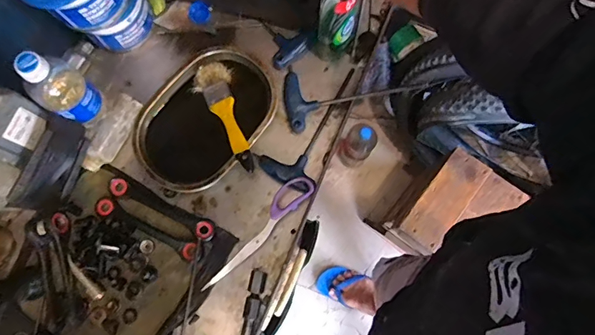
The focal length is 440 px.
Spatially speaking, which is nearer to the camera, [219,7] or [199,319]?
[199,319]

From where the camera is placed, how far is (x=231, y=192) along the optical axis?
2.021ft

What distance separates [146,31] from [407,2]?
0.41 meters

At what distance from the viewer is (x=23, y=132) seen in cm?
53.8

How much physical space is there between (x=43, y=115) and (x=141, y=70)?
17.6cm

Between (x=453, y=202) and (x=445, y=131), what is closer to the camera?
(x=453, y=202)

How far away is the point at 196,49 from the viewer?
2.088 ft

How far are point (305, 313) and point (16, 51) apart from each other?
1106 millimetres

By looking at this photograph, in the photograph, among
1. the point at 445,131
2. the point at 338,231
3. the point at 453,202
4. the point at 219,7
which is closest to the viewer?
the point at 219,7

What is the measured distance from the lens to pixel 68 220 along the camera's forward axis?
0.59 metres

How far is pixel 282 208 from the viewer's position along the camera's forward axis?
600 mm

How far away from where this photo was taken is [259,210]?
611 millimetres

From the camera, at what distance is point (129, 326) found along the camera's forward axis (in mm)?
581

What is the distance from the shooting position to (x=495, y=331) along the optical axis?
27.6cm

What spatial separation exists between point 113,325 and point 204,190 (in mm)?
212

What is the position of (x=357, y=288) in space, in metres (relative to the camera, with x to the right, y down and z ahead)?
(0.187, 0.373, 1.350)

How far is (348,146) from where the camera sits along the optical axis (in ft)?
4.14

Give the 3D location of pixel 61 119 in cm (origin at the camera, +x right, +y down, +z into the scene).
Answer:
(-30.9, -6.3, 57.1)

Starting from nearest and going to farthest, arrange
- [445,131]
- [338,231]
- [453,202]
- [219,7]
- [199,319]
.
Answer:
[199,319] → [219,7] → [453,202] → [445,131] → [338,231]

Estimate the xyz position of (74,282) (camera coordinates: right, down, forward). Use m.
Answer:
(-0.297, 0.153, 0.579)

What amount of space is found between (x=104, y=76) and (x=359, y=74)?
0.39 m

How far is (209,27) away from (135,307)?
1.324 ft

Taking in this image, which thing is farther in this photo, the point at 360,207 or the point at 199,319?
the point at 360,207
